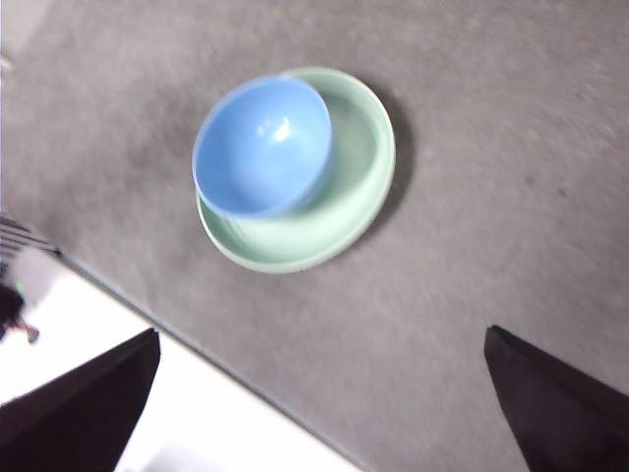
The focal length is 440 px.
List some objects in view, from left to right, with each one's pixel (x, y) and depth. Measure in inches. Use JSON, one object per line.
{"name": "blue bowl", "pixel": [263, 150], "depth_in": 17.1}
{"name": "light green plate", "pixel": [359, 184], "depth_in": 15.5}

